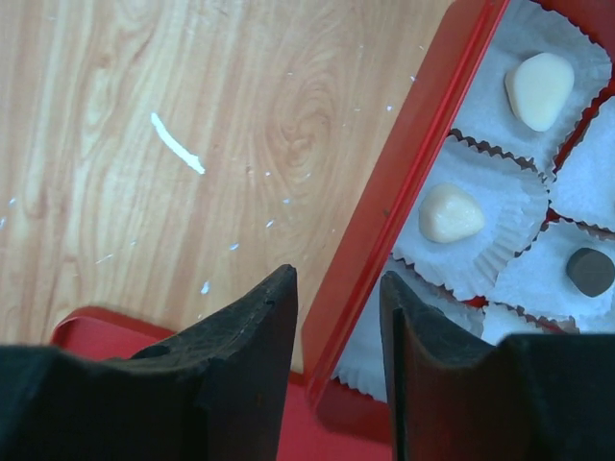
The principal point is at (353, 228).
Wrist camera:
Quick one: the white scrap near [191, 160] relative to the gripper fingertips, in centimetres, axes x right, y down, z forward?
(-7.0, -5.0, 4.4)
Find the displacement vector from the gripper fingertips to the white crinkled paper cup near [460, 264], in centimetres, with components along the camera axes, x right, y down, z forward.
(5.9, 0.0, 5.4)
